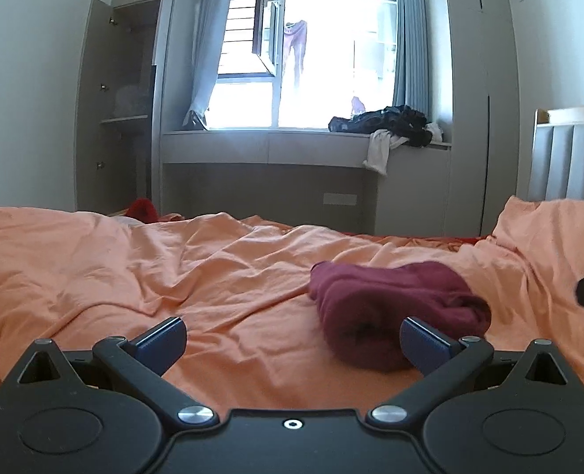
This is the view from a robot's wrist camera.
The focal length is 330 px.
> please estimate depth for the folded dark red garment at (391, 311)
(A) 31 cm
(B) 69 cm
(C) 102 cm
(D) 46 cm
A
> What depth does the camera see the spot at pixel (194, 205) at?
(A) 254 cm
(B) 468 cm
A
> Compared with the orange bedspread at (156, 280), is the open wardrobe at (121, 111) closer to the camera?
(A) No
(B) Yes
A
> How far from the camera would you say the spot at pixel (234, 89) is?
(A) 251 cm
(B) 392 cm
A
